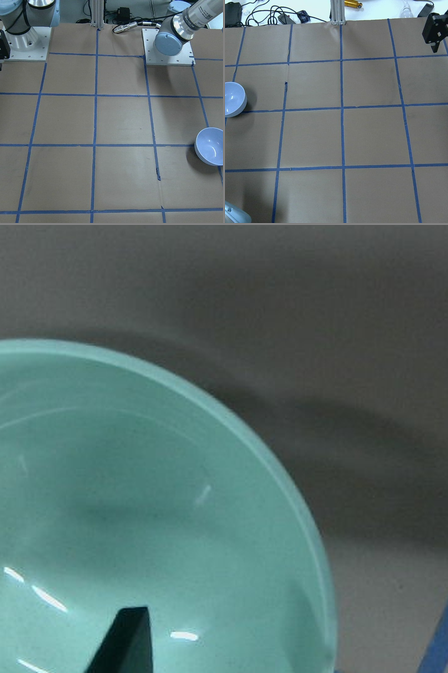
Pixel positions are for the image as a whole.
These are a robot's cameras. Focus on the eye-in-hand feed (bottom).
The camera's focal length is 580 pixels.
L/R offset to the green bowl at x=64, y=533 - Left: 8.7 centimetres
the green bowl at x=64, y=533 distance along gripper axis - 4.2 centimetres
